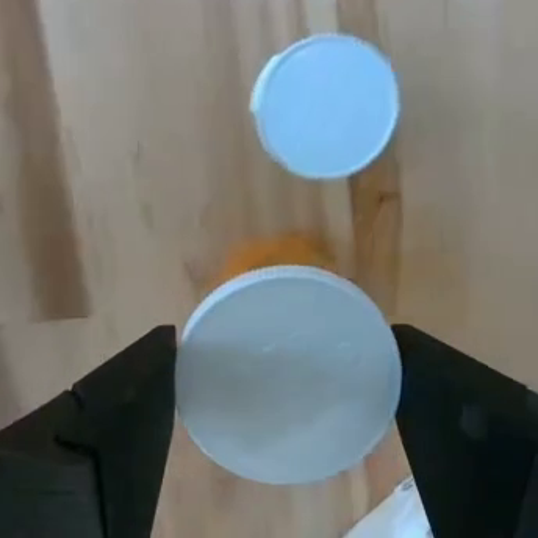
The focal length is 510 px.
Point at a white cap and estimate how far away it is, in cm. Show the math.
Location: (326, 104)
Edges: (256, 128), (395, 86)
Span in the image = √((395 - 256)² + (128 - 86)²) = 145 px
Real span ≈ 2.7 cm
Depth = focal length · real span / span in the image = 510 · 2.7 / 145 = 9.5 cm
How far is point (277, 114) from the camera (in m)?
0.10
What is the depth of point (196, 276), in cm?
16.9
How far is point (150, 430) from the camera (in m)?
0.09
